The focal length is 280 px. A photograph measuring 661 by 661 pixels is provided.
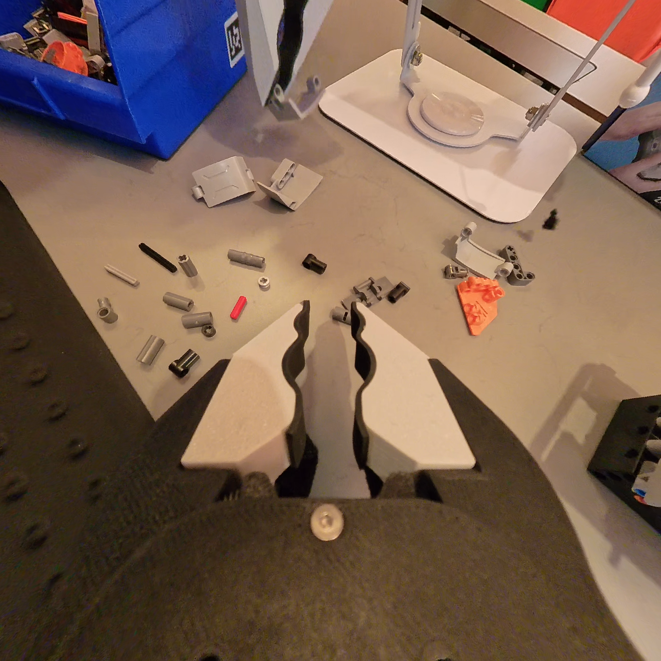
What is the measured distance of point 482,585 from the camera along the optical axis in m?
0.042

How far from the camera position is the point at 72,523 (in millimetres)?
113

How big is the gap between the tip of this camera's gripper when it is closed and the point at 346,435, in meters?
0.074

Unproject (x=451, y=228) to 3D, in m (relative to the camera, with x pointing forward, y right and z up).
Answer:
(0.223, 0.097, 0.082)

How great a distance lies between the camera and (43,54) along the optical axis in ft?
0.685

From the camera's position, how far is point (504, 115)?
11.07 inches

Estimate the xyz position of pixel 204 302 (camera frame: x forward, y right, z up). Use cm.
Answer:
(17.9, -8.1, 1.8)

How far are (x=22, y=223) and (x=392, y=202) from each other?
25.9cm

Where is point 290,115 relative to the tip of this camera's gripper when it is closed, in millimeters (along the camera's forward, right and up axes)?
(45, -29, 138)

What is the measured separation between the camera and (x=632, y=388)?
18.2cm

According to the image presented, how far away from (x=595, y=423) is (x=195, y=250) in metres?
0.281

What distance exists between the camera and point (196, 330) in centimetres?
17.1

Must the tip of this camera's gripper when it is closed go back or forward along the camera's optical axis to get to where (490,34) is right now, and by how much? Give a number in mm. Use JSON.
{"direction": "forward", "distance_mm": 205}

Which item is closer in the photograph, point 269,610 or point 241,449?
point 269,610

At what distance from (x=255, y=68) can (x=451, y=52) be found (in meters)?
0.303

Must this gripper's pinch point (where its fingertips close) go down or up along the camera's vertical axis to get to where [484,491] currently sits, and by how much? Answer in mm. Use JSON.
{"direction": "down", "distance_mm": 49}

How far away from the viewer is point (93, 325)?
16.6 centimetres

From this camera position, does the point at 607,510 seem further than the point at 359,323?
Yes

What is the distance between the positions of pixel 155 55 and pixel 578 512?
1.201ft

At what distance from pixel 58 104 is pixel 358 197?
0.694ft

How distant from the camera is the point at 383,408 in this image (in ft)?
0.250

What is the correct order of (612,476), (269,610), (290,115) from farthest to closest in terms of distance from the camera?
(290,115) → (612,476) → (269,610)

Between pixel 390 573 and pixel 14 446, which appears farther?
pixel 14 446

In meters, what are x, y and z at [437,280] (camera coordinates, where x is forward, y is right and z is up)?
(0.202, 0.078, 0.036)

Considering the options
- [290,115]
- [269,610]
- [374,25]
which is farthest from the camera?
[374,25]

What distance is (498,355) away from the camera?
18.3 centimetres

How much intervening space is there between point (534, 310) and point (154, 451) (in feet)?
0.769
